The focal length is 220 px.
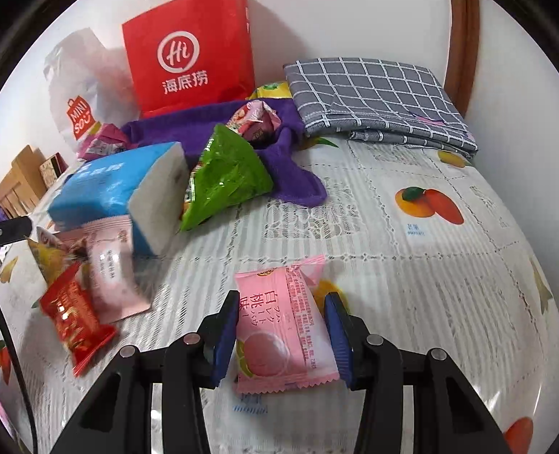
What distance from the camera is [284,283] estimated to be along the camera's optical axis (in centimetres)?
10.8

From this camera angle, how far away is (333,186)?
0.203 meters

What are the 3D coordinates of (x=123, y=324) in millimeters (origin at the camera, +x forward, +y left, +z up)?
(114, 109, -65)

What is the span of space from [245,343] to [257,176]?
12.6cm

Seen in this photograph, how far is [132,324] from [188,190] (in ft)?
0.352

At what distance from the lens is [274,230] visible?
0.169m

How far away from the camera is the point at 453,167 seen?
0.237 metres

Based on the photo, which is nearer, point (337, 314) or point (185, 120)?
point (337, 314)

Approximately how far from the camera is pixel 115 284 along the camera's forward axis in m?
0.115

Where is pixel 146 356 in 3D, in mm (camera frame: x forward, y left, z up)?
(63, 51, -48)

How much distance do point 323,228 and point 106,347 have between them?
184 mm

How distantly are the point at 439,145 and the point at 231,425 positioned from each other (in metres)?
0.415

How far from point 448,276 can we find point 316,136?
0.227 metres

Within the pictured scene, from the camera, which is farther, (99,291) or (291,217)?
(291,217)

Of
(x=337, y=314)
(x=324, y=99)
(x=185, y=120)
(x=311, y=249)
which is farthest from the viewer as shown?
(x=185, y=120)

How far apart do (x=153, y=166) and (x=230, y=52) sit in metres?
0.282

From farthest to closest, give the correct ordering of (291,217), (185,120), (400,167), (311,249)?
1. (185,120)
2. (400,167)
3. (291,217)
4. (311,249)

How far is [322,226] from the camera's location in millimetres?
169

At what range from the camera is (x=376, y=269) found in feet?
0.453

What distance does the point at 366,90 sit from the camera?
0.318 meters

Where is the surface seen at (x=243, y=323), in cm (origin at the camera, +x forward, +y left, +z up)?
(9.9, 1.7, -4.6)

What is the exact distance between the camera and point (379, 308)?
11.9 centimetres

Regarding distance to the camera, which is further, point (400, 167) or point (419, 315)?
point (400, 167)
